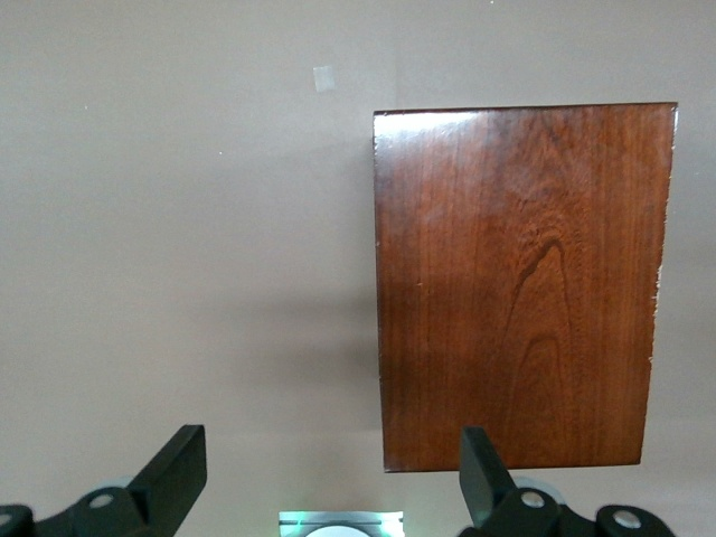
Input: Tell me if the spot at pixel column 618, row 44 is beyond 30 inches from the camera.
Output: No.
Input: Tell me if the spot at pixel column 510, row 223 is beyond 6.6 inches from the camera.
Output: Yes.
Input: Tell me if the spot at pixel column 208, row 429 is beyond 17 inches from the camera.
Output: Yes.
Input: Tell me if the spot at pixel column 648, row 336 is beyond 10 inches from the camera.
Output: Yes.
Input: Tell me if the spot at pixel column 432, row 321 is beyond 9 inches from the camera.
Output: Yes.
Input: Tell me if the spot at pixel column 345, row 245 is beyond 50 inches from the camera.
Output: No.
